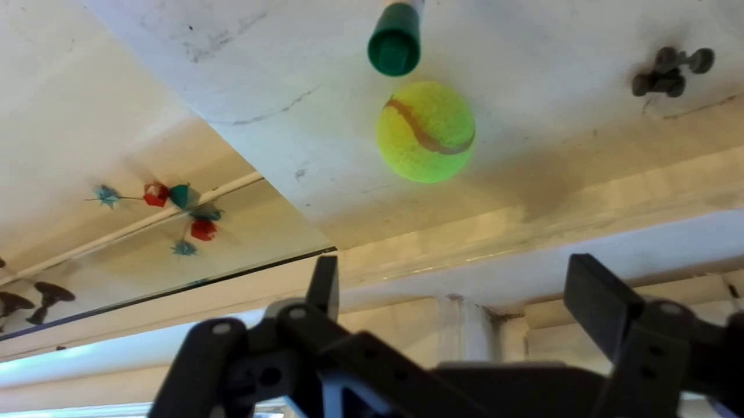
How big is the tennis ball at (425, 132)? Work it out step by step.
Physical size ≈ 5.9 cm
Endpoints: (403, 177), (448, 88)
Size in pixels = √((448 - 403)² + (177 - 88)²) = 100 px
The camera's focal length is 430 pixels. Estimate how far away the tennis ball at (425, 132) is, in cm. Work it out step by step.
Depth = focal length · physical size / size in pixels = 430 · 5.9 / 100 = 25.4 cm
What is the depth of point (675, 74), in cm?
24.4
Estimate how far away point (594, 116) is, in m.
0.281
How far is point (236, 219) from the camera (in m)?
0.750
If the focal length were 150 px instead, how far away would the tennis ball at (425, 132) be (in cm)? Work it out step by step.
Depth = focal length · physical size / size in pixels = 150 · 5.9 / 100 = 8.8 cm
